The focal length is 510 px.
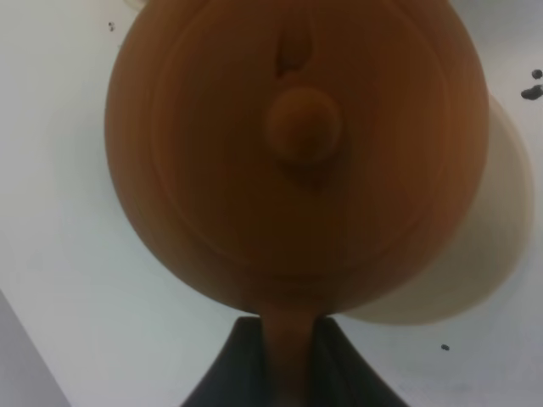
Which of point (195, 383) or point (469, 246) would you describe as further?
point (195, 383)

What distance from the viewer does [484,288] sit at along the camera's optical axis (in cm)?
19.3

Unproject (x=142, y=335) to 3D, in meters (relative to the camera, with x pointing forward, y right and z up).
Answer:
(0.298, -0.077, -0.074)

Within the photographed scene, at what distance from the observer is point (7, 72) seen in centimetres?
25.7

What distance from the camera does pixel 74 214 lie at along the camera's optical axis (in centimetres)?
28.1

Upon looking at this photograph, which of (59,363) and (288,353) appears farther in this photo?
(59,363)

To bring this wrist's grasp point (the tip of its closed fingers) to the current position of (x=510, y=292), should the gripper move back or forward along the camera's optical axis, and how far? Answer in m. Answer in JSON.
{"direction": "forward", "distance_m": 0.067}

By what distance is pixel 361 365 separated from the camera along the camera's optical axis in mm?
97

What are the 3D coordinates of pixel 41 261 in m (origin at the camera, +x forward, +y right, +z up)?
(0.311, -0.140, -0.033)

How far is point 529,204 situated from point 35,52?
0.221 m

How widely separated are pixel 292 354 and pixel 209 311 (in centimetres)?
16.8

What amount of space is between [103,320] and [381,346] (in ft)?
0.560

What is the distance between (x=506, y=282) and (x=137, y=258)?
0.583 feet

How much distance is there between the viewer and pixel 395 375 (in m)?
0.229

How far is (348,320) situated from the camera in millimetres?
228

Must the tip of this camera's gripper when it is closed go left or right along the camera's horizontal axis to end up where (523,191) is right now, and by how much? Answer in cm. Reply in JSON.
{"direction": "right", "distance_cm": 7.8}

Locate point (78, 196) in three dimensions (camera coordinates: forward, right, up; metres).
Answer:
(0.274, -0.105, 0.006)

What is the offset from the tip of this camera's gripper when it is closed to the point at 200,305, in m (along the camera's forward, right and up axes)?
(0.143, -0.043, -0.021)

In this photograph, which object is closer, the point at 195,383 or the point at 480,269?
the point at 480,269

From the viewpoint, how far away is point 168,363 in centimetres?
29.8

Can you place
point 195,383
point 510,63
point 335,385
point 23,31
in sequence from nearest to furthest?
point 335,385
point 510,63
point 23,31
point 195,383

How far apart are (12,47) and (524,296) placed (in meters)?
0.249

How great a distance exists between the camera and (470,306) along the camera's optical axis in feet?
0.653

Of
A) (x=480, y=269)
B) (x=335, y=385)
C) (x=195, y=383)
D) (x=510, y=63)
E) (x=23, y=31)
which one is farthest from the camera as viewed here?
(x=195, y=383)

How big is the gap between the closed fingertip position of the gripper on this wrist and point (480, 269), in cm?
9.8

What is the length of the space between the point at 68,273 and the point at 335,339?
241 millimetres

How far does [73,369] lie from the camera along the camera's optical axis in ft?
1.131
